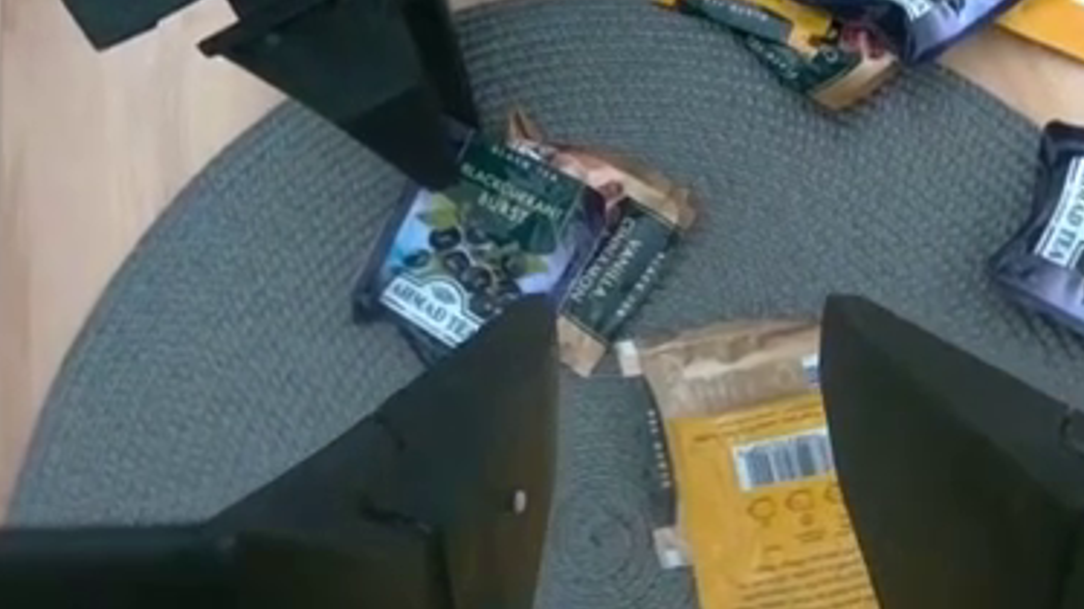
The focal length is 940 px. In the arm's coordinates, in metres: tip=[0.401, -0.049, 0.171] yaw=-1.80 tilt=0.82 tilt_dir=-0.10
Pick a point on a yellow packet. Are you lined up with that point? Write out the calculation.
Yellow packet: at (778, 503)
Going straight down, the gripper lands at: (727, 505)
Offset right in the picture ≈ 0.013 m
Offset up in the picture ≈ 0.000 m
Picture right, in the arm's axes = (cos(yaw), sin(yaw)) = (cos(-1.80), sin(-1.80)) = (-0.227, -0.974)
Picture up, in the arm's axes = (-sin(yaw), cos(yaw)) = (0.974, -0.227)
Move = offset right × picture right + offset up × picture up = 0.013 × (-0.227, -0.974) + 0.000 × (0.974, -0.227) = (-0.003, -0.013) m
New position = tip + move = (0.401, -0.049) + (-0.003, -0.013) = (0.398, -0.062) m
Length of the move = √((-0.003)² + (-0.013)²) = 0.013 m
Lined up (within 0.02 m)? 0.013 < 0.02, so yes
